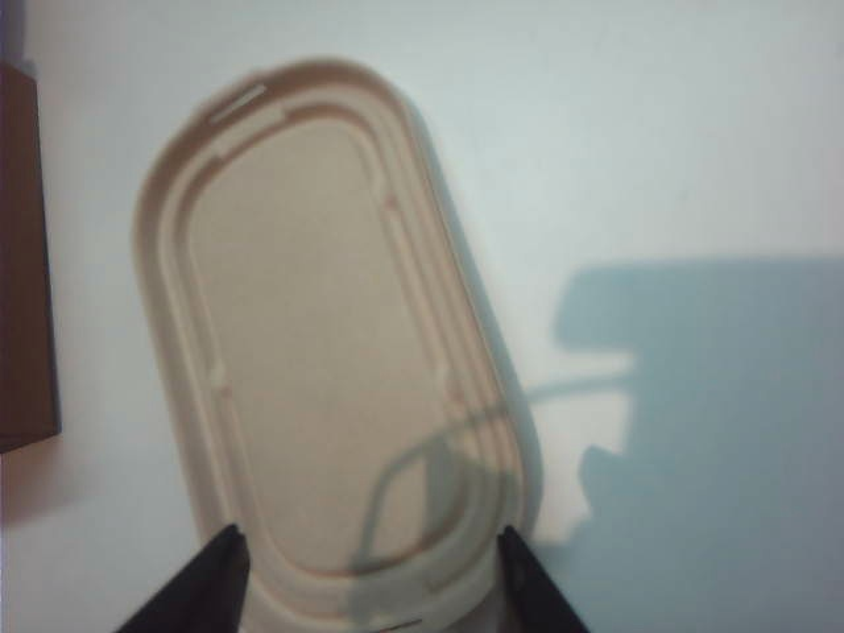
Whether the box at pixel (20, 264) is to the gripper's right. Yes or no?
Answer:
No
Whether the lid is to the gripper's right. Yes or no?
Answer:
No
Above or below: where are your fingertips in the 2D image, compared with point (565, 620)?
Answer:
Above
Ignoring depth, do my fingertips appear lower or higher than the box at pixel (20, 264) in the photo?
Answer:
Lower
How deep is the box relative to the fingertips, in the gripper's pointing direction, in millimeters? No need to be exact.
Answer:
176 millimeters
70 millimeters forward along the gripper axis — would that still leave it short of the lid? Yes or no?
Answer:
Yes
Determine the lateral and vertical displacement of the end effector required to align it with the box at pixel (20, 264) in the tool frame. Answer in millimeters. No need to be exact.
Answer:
Left: 178 millimeters / down: 40 millimeters
